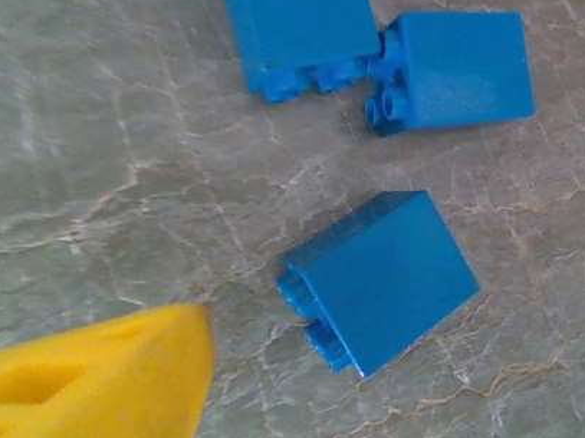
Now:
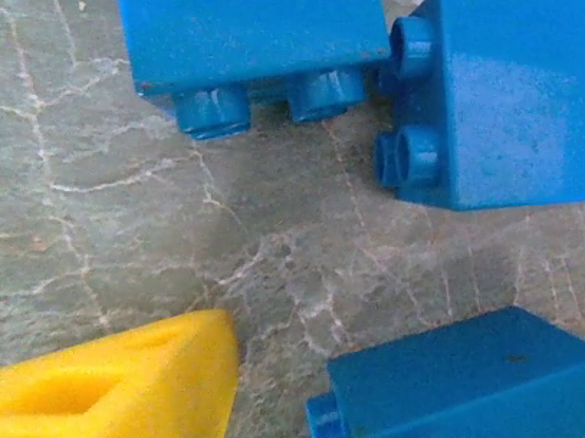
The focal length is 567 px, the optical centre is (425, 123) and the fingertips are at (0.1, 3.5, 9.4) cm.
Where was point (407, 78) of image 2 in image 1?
[387, 62]
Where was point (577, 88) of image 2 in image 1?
[475, 63]
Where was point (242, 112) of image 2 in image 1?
[305, 83]
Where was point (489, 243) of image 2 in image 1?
[434, 162]
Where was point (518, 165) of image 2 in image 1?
[448, 102]
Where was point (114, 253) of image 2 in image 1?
[222, 171]
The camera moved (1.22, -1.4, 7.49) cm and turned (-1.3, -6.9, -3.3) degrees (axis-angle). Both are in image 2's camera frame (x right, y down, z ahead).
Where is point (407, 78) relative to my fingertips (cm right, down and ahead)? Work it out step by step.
Same point in image 1: (387, 62)
Lens distortion: small
Without the rotation = (387, 62) rotated by (1.3, 6.9, 3.3) degrees = (459, 49)
Shift in x = 459 - 407 = 52 px
Pixels from centre = 459 - 425 = 34 px
Depth = (focal length × move right - pixels from centre × move ahead) / shift = (567 × 1.22 - 34 × 7.49) / 52 = (691.74 - 254.66) / 52 = 437.08 / 52 = 8.4 cm
Right of the camera = (x - centre x) × depth / focal length = (407 - 425) × 8.4 / 567 = -0.3 cm
Down from the camera = (y - centre y) × depth / focal length = (78 - 123) × 8.4 / 567 = -0.7 cm
Offset = (right, down, depth) - fingertips = (-0.3, -0.7, 8.4) - (0.1, 3.5, 9.4) = (-0.4, -4.2, -1.0) cm
Would closing now pinch that exact spot? no
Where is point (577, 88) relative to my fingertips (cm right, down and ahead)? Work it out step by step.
Same point in image 1: (475, 63)
Lens distortion: small
Without the rotation = (475, 63) rotated by (1.3, 6.9, 3.3) degrees = (549, 54)
Shift in y = 54 - 88 = -34 px
Pixels from centre = 54 - 123 = -69 px
Depth = (focal length × move down - pixels from centre × move ahead) / shift = (567 × (-1.4) - (-69) × 7.49) / (-34) = (-793.8 - (-516.81)) / (-34) = -276.99 / (-34) = 8.1 cm
Right of the camera = (x - centre x) × depth / focal length = (577 - 425) × 8.1 / 567 = 2.2 cm
Down from the camera = (y - centre y) × depth / focal length = (88 - 123) × 8.1 / 567 = -0.5 cm
Offset = (right, down, depth) - fingertips = (2.2, -0.5, 8.1) - (0.1, 3.5, 9.4) = (2.1, -4.0, -1.3) cm
Would closing now pinch that exact spot? no
